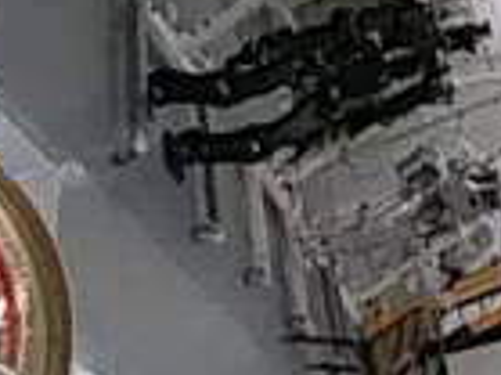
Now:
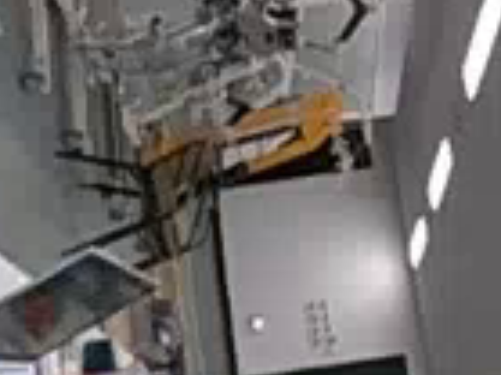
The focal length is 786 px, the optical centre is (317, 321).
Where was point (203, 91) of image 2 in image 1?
[415, 264]
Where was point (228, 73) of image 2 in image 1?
[439, 243]
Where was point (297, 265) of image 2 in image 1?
out of view
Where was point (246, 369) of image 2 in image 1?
out of view
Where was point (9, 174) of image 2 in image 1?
[237, 364]
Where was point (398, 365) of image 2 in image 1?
out of view
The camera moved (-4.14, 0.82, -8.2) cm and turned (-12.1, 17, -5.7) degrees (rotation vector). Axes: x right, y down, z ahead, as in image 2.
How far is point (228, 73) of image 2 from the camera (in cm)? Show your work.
Match in image 1: (439, 243)
Lens distortion: small
With the camera's turn undone = (439, 243) rotated by (12.1, -17, 5.7) degrees = (220, 70)
Shift in x = 220 - 228 = -8 px, too small to triangulate
Depth ≈ 439.5 cm
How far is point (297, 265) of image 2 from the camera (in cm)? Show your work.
Match in image 1: out of view, so can't triangulate
Depth ≈ 692.8 cm
